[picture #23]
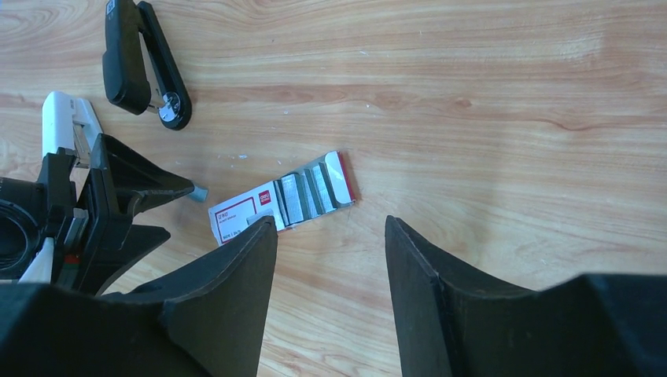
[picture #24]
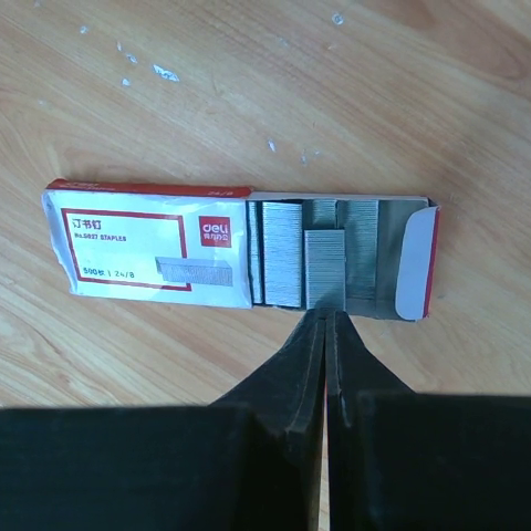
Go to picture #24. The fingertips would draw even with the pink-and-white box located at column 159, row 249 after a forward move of 19 millimetres.
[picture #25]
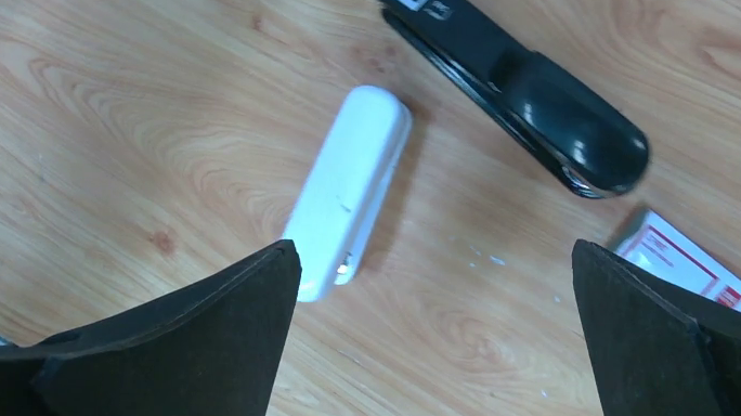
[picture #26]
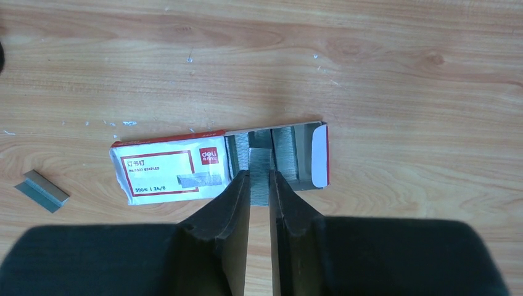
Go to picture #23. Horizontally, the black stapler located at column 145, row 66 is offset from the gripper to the left.
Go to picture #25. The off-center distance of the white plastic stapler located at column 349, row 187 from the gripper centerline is 33 millimetres left.
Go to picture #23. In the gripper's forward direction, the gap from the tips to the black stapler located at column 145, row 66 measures 205 millimetres.
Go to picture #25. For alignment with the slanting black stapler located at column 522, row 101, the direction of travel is right.
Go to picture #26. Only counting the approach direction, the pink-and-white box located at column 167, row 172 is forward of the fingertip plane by 5 millimetres.
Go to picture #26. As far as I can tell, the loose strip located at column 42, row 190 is 172 millimetres from the camera.
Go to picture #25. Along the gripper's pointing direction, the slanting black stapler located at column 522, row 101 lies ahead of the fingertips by 64 millimetres.
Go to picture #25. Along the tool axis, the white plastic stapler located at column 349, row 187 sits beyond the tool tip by 54 millimetres.
